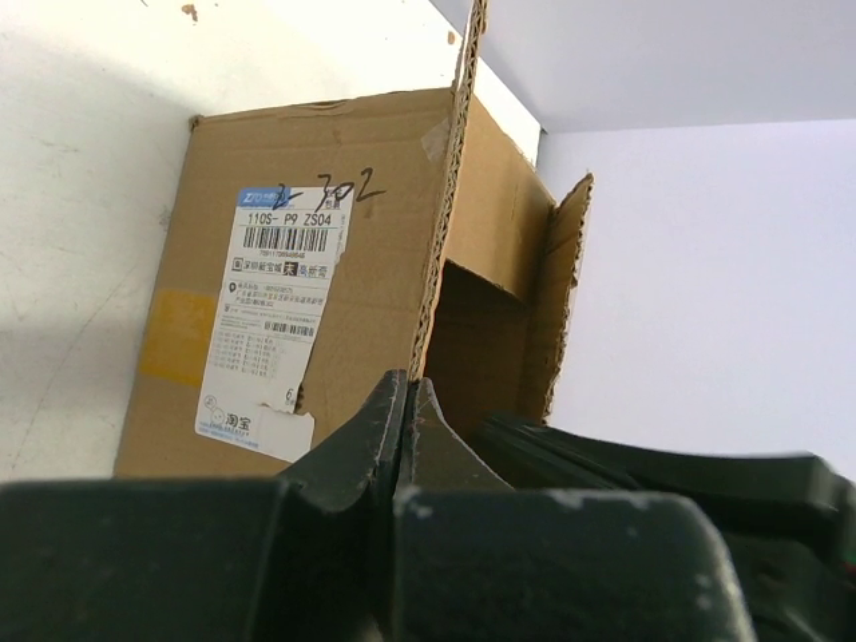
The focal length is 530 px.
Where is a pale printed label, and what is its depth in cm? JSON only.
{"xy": [274, 314], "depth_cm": 24.9}
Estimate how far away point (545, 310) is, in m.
0.333
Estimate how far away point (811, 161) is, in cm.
71.0
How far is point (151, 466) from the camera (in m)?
0.276
